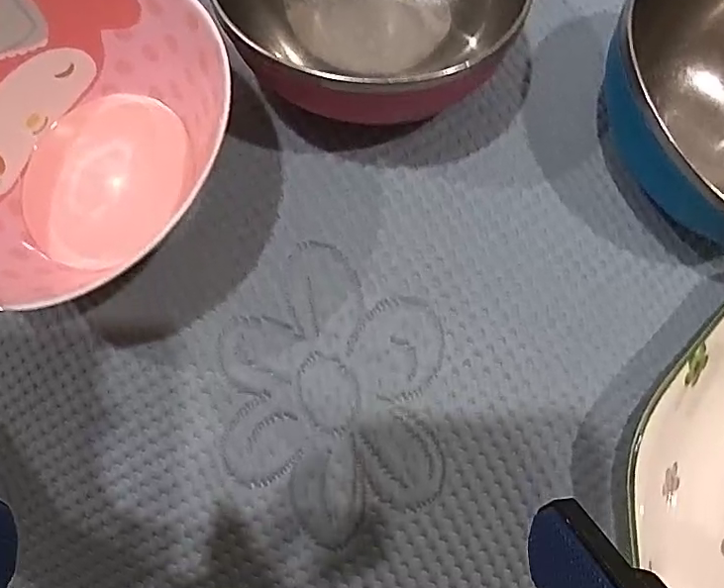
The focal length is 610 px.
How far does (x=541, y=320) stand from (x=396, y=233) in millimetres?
62

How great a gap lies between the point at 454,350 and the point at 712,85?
0.535 feet

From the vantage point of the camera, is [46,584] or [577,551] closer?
[577,551]

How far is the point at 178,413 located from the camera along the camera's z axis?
0.212 m

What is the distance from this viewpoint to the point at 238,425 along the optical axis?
212 millimetres

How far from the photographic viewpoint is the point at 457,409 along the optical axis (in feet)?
0.701

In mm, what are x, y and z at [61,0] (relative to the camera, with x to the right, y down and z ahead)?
(-109, -115, 193)

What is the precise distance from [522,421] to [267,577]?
0.108 meters

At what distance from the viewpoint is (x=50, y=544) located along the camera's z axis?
0.659ft

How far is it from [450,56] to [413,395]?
13.3cm

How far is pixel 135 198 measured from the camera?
0.223 meters

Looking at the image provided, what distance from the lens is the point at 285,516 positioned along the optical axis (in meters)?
0.206

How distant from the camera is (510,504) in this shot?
0.680 feet

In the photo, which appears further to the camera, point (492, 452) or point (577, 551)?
point (492, 452)

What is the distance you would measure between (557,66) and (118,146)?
18.5cm

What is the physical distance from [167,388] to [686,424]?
195 millimetres

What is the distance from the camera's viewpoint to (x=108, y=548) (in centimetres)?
20.1

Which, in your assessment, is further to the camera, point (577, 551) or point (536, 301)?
point (536, 301)

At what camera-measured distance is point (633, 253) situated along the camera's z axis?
22.4cm

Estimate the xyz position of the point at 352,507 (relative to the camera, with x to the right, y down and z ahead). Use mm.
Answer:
(-2, 75, 207)

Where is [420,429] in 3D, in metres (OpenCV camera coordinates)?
(0.021, 0.047, 0.212)
